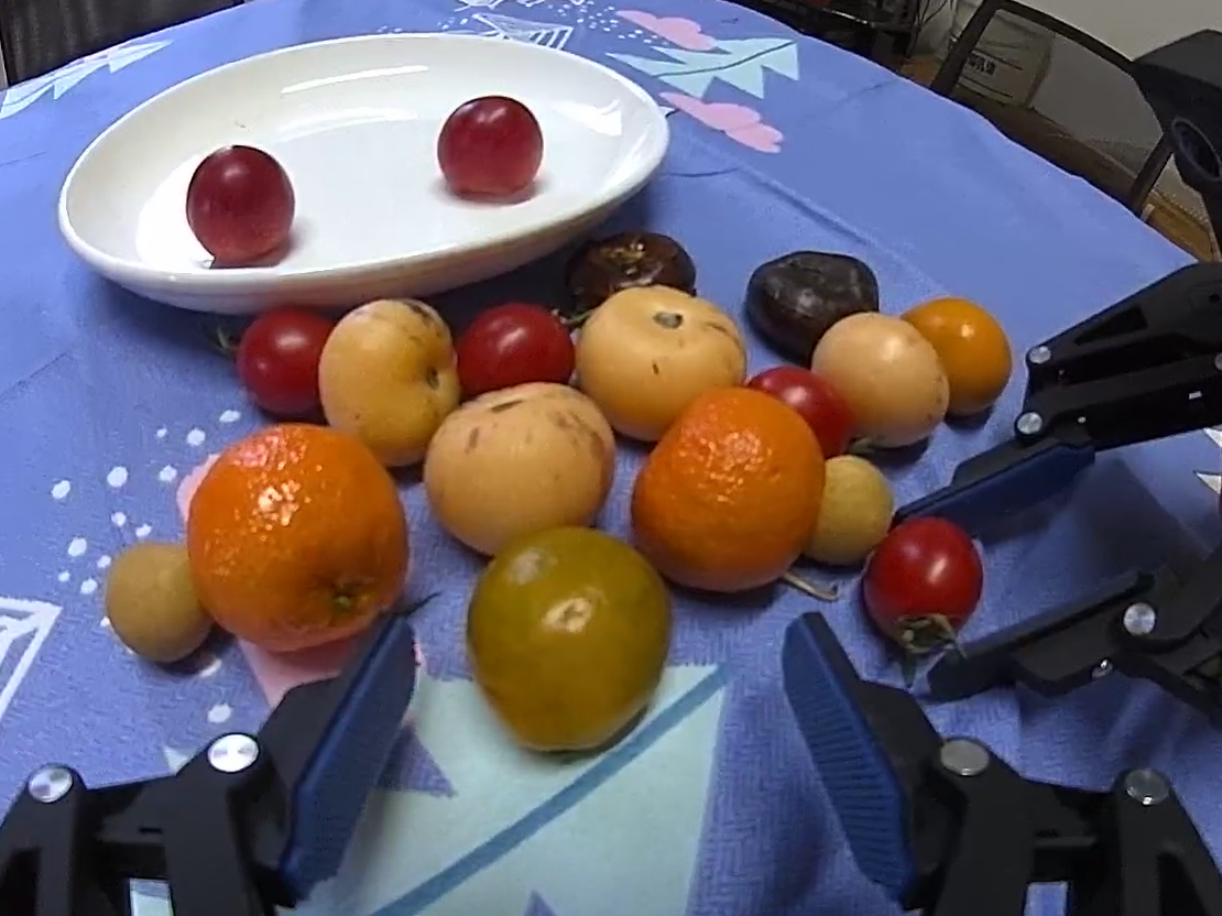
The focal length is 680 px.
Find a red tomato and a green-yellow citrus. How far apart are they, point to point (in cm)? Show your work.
Red tomato: pixel (923, 580), depth ≈ 13.7 cm
Green-yellow citrus: pixel (567, 639), depth ≈ 11.0 cm
Offset in the image plane ≈ 7.8 cm
Depth offset = 13.7 - 11.0 = 2.7 cm
Distance = sqrt(offset in the image plane^2 + depth offset^2) = sqrt(7.8^2 + 2.7^2) = 8.3 cm
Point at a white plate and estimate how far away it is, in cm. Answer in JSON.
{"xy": [367, 171], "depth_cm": 26.0}
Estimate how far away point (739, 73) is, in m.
0.418
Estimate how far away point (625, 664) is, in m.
0.113
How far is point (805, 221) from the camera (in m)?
0.270
